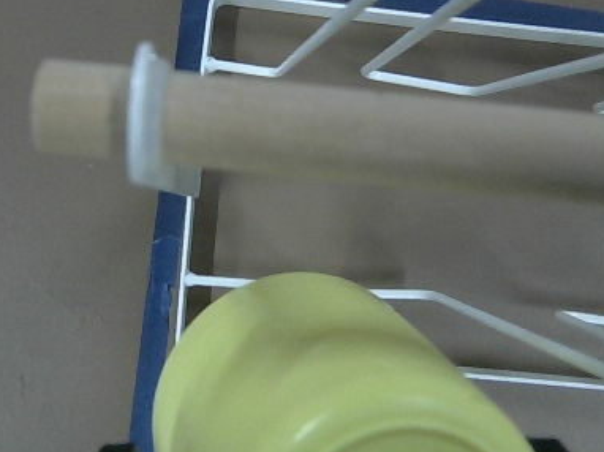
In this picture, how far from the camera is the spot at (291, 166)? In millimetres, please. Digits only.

102

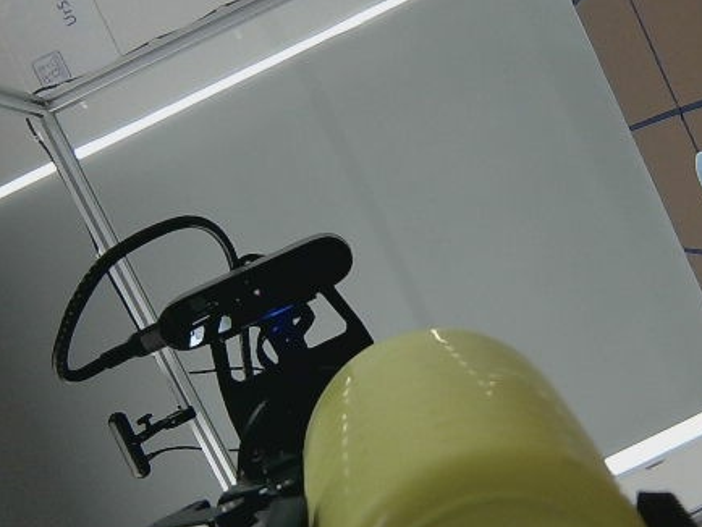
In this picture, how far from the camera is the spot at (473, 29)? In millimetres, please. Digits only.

2332

